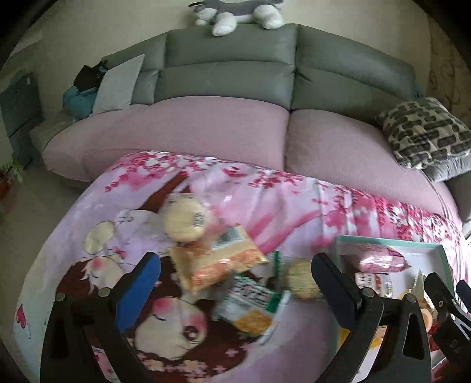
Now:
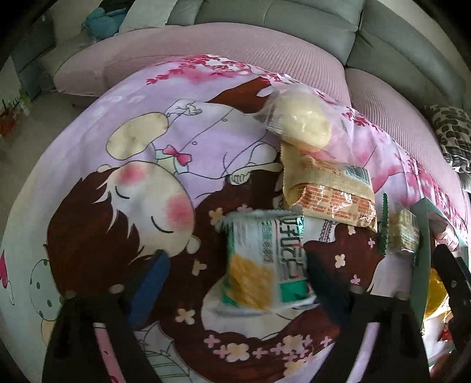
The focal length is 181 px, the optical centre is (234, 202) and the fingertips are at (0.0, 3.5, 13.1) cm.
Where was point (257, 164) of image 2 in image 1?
[163, 253]
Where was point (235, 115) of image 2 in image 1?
[153, 218]
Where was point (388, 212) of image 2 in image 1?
[280, 266]
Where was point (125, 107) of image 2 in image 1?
[92, 213]
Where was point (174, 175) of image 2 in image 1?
[118, 264]
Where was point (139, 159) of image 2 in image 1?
[101, 255]
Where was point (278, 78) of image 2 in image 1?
[197, 166]
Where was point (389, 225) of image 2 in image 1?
[282, 278]
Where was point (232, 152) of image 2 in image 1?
[148, 248]
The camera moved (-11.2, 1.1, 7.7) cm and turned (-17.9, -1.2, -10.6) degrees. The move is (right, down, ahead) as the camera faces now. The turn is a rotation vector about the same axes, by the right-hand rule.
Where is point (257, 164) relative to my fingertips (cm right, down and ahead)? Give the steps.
In image 1: (163, 253)
Lens distortion: too large to triangulate
Estimated depth: about 14.9 cm
Right of the camera = (x - centre x) * depth / focal length = (257 - 234) * 14.9 / 181 = 1.9 cm
Down from the camera = (y - centre y) * depth / focal length = (164 - 202) * 14.9 / 181 = -3.1 cm
Offset = (right, down, depth) - fingertips = (1.9, -3.1, 14.9) - (0.0, 3.5, 13.1) = (1.9, -6.6, 1.8) cm
Would the fingertips close on that exact spot? no
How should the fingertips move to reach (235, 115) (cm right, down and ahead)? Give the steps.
In image 1: (153, 218)
Lens distortion: too large to triangulate
Estimated depth: about 16.7 cm
Right of the camera: about 0.0 cm
Down from the camera: about -8.7 cm
Offset = (right, down, depth) - fingertips = (0.0, -8.7, 16.7) - (0.0, 3.5, 13.1) = (0.0, -12.2, 3.6) cm
Would the fingertips close on that exact spot? no
